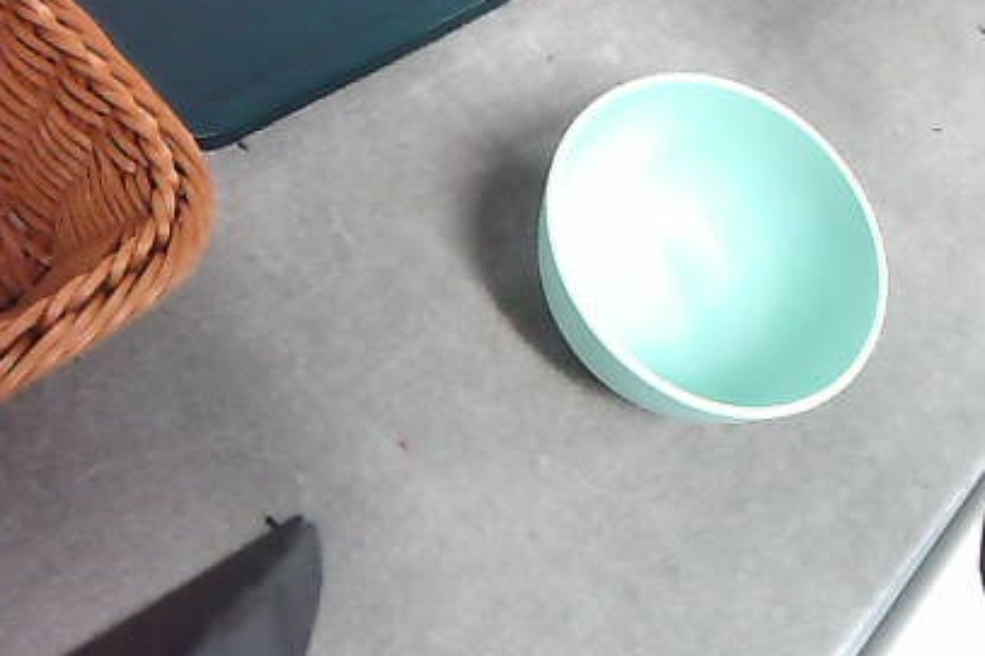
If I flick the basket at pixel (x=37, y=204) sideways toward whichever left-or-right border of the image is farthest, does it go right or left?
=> Right.
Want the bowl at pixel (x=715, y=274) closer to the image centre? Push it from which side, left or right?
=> Right.
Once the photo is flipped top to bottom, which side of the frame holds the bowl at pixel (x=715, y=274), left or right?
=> Right.
